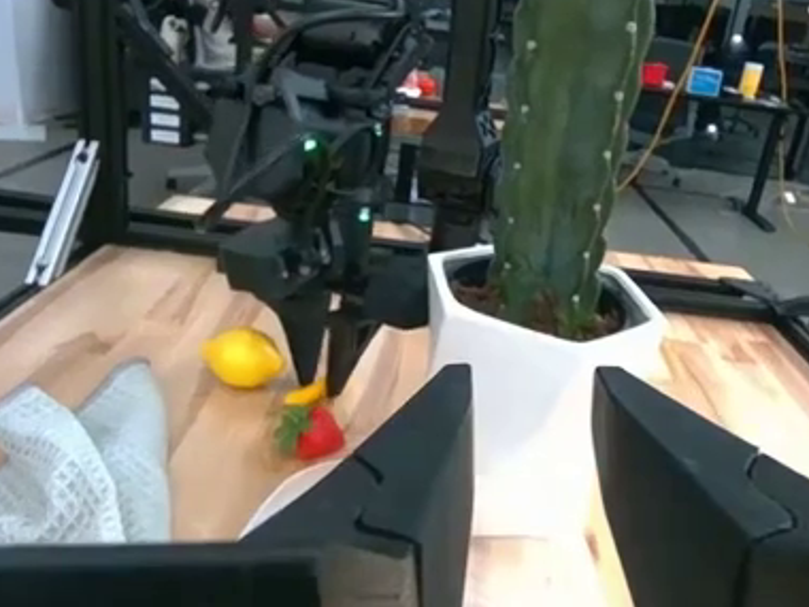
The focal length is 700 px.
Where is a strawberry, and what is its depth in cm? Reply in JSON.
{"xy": [309, 435], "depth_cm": 44.2}
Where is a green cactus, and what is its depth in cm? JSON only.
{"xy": [584, 11], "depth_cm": 33.1}
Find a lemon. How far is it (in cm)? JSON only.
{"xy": [243, 356], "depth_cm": 49.8}
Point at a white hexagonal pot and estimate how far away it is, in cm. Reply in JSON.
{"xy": [533, 367], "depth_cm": 36.1}
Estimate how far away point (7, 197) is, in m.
0.740
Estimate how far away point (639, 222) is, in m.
4.090
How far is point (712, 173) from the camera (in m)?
5.119
